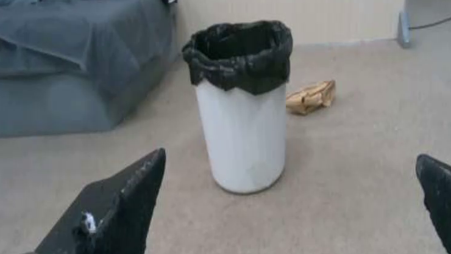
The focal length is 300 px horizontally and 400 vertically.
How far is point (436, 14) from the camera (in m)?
1.857
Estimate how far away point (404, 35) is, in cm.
143.5
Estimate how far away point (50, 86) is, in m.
0.998
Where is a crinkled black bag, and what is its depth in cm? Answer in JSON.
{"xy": [237, 65], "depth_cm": 58.3}
